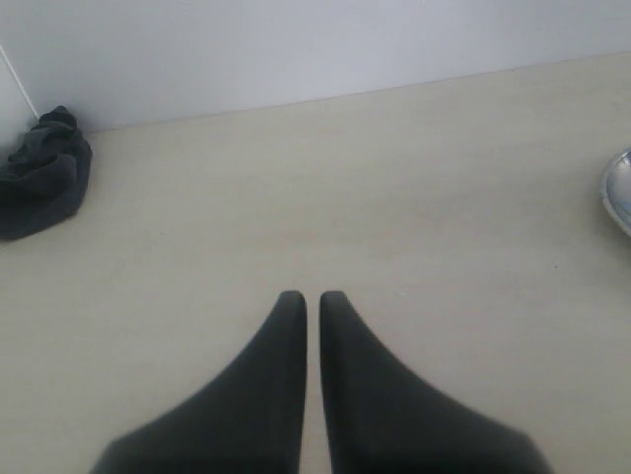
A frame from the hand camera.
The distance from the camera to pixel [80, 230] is forty-eight centimetres.
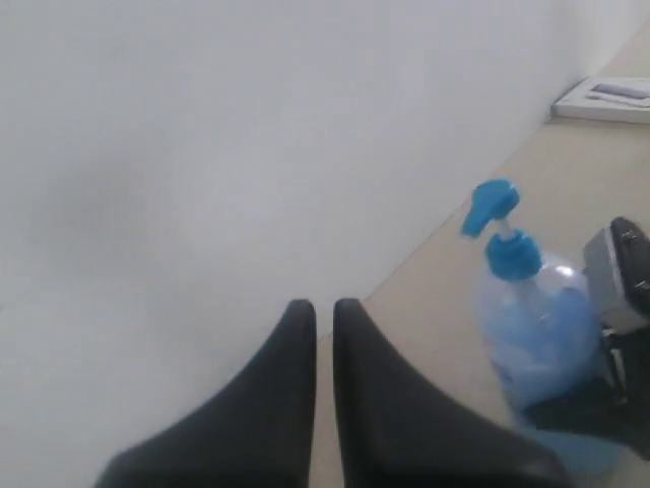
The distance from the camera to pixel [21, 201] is thirty-seven centimetres.
